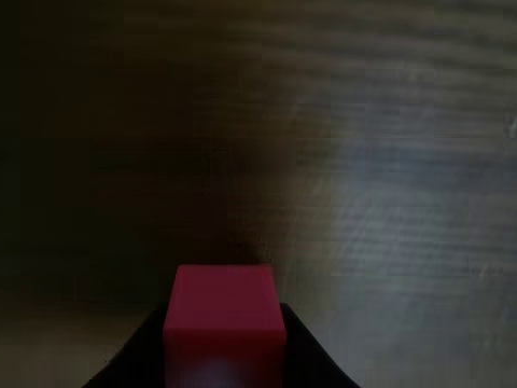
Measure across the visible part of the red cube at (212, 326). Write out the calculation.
True span ≈ 2.6 cm
Edge pixels: (164, 326), (283, 326)
Span in pixels = 283 − 164 = 119 px
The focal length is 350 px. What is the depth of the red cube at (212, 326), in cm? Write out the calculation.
Depth = focal length × true span ÷ span in pixels = 350 × 2.6 ÷ 119 = 7.6 cm
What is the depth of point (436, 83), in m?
0.090
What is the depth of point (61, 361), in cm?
11.6
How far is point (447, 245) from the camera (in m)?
0.104
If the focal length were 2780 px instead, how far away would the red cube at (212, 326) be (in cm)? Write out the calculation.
Depth = focal length × true span ÷ span in pixels = 2780 × 2.6 ÷ 119 = 60.7 cm
